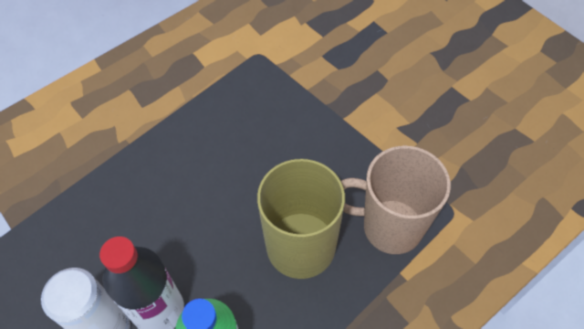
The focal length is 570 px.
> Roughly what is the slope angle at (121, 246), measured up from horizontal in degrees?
0°
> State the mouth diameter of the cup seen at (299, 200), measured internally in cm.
9cm
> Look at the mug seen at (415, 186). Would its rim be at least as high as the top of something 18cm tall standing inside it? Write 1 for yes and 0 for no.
0
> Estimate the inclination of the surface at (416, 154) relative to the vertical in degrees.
5°
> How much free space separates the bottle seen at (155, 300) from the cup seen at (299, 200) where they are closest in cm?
11cm
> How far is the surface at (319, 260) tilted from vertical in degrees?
1°
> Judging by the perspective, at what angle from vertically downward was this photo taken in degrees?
31°
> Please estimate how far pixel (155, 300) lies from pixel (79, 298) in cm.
7cm
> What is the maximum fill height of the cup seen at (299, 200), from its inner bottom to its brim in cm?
13cm
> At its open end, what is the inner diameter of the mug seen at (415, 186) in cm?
8cm
